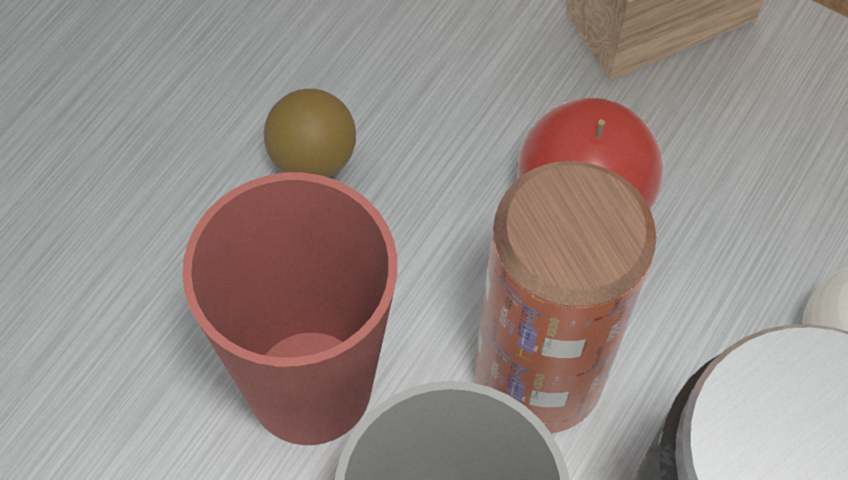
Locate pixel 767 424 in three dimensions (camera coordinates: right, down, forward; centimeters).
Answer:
(9.8, 5.3, 39.0)

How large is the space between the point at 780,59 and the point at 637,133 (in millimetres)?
119

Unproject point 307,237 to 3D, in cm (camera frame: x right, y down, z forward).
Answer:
(-4.3, -0.1, 50.0)

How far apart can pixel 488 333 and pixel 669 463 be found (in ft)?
0.36

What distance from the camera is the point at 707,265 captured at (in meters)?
0.58

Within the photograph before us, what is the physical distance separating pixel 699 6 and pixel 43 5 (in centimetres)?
30.2

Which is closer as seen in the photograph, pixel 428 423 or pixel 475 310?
pixel 428 423

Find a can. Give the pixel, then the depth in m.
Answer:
(562,287), 0.429 m

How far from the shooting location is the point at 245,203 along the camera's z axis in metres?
0.47

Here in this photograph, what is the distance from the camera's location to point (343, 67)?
0.62 metres

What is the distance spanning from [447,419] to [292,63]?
0.712 ft

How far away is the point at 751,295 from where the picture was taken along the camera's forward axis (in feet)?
1.89

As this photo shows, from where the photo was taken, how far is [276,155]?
0.57m

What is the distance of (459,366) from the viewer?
1.838 feet

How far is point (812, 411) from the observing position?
392 mm

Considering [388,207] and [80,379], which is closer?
[80,379]

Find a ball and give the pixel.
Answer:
(310, 133)

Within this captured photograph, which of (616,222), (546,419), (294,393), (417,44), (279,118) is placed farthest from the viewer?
(417,44)

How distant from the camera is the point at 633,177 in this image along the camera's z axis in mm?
545
